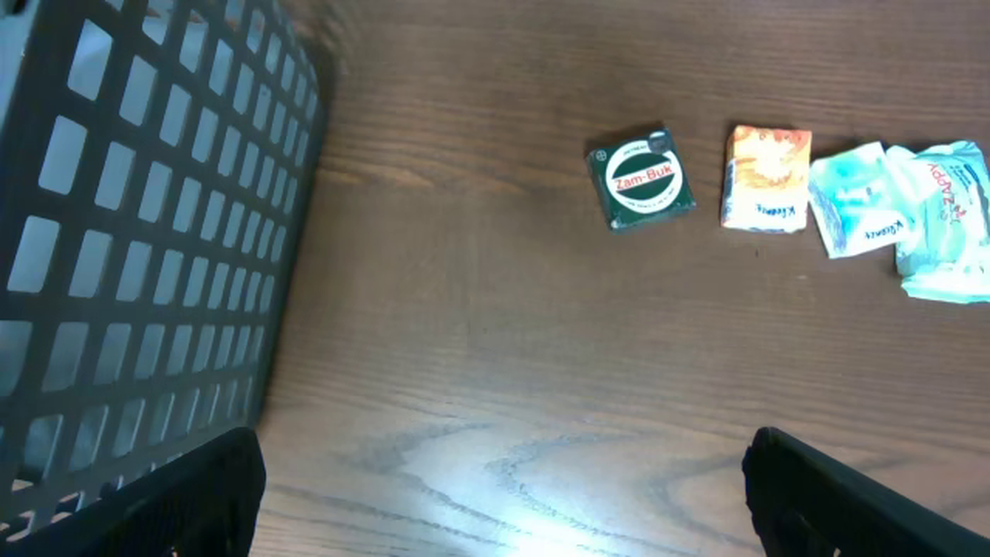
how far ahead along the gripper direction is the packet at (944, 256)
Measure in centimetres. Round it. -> 24 cm
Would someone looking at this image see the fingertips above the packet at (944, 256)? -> No
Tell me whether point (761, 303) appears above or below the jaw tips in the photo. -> Above
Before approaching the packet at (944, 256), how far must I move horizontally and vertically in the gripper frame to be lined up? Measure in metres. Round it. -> Right: 0.31 m, down: 0.06 m
